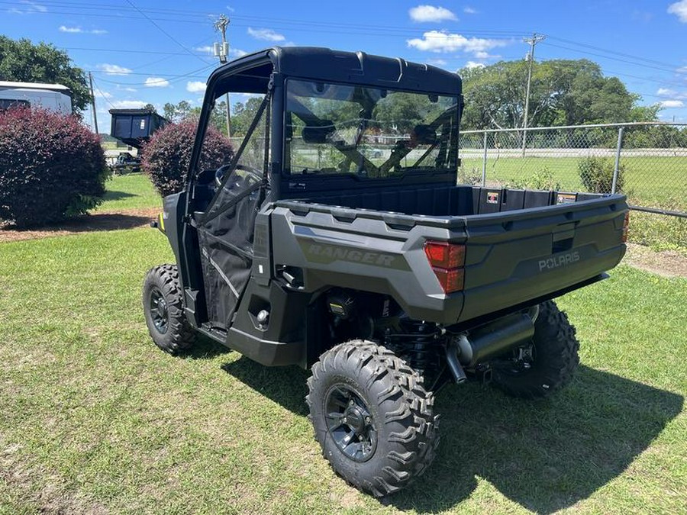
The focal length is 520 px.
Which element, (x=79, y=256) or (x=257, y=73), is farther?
(x=79, y=256)

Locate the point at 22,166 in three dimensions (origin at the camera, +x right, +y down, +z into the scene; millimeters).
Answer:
(-5825, -1648, 9453)

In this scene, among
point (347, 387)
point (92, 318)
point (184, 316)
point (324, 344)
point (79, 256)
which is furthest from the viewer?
point (79, 256)

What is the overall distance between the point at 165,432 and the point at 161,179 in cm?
1064

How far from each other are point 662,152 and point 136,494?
944cm

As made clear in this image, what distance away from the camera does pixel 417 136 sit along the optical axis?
12.3 ft

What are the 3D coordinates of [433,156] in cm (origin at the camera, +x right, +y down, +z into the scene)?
(67, -76, 389)

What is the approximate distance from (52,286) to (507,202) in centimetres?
539

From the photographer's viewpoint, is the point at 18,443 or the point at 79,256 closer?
the point at 18,443

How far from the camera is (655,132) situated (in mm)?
8953

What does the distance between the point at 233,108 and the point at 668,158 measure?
8.37 metres

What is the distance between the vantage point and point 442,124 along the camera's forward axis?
152 inches

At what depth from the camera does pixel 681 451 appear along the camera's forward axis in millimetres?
3070

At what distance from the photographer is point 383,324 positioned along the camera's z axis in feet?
10.0

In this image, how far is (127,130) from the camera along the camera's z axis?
2159 centimetres

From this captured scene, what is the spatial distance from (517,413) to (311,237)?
1945 millimetres

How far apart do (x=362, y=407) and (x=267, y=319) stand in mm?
844

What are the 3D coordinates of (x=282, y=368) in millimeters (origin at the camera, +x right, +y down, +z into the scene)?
(-482, 886, 4141)

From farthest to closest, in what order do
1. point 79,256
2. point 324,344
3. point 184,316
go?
point 79,256 → point 184,316 → point 324,344

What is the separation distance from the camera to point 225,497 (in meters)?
2.68

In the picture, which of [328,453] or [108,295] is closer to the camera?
[328,453]

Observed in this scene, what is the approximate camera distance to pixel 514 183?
11109 mm

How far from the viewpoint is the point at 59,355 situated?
436cm
